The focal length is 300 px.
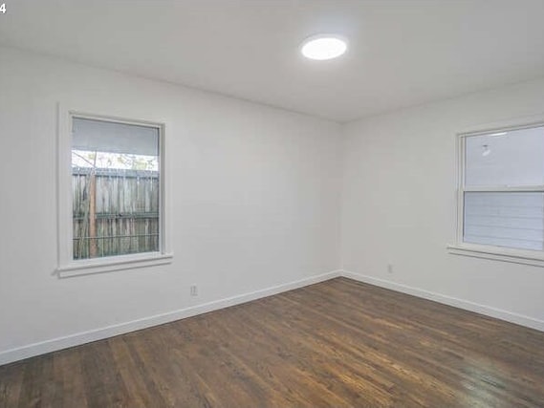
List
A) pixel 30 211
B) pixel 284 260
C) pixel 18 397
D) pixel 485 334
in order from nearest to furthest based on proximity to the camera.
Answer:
pixel 18 397 < pixel 30 211 < pixel 485 334 < pixel 284 260

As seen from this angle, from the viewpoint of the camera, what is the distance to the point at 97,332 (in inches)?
109

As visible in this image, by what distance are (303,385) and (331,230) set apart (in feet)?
9.86

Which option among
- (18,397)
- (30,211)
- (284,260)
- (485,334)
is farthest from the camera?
(284,260)

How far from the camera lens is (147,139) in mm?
3171

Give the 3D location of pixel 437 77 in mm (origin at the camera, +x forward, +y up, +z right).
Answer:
(3118, 1321, 1728)

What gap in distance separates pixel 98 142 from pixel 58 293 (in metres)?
1.45

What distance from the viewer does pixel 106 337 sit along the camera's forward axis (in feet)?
9.23

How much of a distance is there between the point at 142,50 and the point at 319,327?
314cm

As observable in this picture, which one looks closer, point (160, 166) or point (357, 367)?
point (357, 367)

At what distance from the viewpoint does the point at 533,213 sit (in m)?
3.24

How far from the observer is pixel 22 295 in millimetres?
2448

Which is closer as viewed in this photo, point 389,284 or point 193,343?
point 193,343

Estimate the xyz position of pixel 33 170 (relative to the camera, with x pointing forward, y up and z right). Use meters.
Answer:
(2.49, 0.29, -2.04)

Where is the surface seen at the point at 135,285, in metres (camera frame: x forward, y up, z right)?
(3.01, -0.84, -1.41)

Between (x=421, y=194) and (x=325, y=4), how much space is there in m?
2.98

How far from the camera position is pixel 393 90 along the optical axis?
3487mm

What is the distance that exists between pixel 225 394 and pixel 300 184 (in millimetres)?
3016

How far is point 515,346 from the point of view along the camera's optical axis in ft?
9.10

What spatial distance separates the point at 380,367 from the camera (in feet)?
7.90

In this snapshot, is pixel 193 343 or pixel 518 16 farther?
pixel 193 343

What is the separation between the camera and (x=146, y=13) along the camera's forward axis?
6.61ft

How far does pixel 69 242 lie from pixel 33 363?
1003 millimetres
